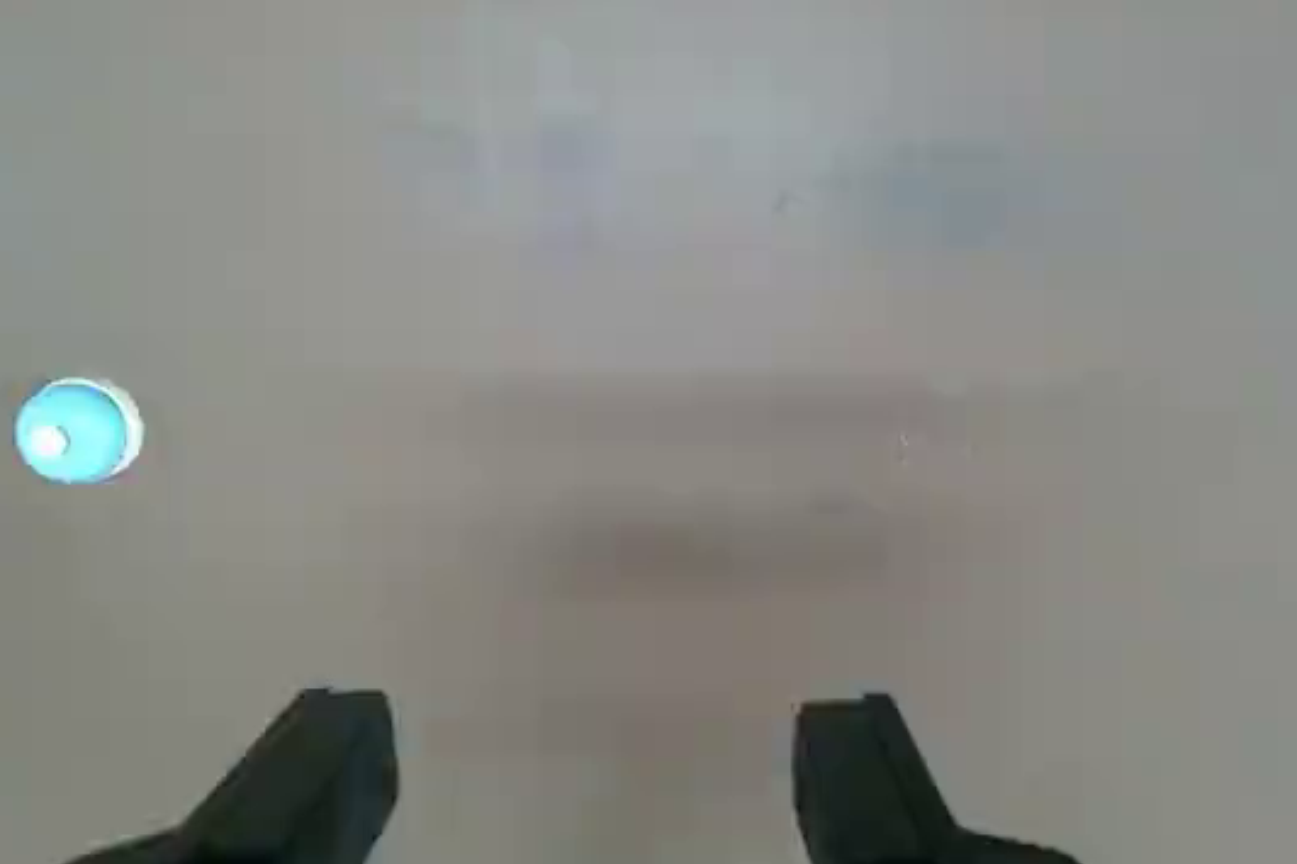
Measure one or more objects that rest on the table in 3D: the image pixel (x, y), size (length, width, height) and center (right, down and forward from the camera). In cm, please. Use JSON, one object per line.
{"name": "light blue bottle", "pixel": [71, 429], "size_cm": [5.7, 5.7, 3.9], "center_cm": [-33.4, 0.0, 55.3]}

